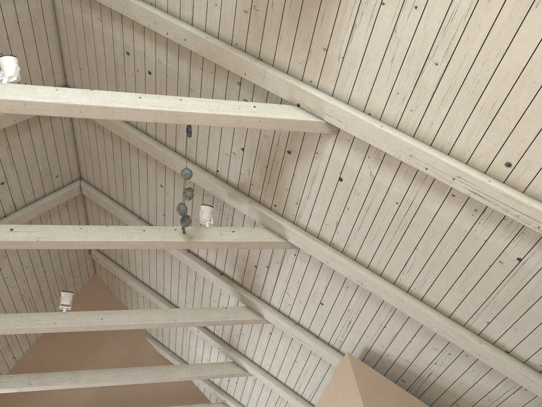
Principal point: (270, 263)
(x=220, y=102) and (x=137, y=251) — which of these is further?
(x=137, y=251)

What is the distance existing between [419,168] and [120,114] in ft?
3.15

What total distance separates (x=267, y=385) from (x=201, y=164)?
4.75 ft

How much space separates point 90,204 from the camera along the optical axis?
2.95 m

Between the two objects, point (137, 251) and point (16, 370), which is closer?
point (137, 251)

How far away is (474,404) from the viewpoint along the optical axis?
6.59ft

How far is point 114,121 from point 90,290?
5.32 ft

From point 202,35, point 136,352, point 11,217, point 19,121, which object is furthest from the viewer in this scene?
point 136,352

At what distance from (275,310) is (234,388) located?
41.9 inches

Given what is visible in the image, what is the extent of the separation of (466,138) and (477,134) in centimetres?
3

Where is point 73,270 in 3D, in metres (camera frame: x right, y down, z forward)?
(-1.38, 0.04, 3.26)

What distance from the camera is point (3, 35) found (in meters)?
1.99

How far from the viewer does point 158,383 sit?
11.7ft

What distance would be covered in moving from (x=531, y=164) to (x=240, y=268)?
4.75ft

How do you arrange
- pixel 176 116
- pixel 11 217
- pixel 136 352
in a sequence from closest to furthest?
pixel 176 116 < pixel 11 217 < pixel 136 352

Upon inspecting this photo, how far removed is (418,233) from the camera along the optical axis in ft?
5.52

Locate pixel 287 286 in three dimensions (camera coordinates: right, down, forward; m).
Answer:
(0.08, 0.11, 2.28)

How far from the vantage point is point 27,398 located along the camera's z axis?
3.33m

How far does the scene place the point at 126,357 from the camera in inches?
138

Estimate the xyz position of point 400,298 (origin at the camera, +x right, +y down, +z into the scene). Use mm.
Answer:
(517, 137, 1852)

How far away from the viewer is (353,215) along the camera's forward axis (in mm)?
1805

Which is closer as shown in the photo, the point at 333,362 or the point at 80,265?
the point at 333,362

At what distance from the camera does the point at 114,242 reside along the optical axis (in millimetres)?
1867
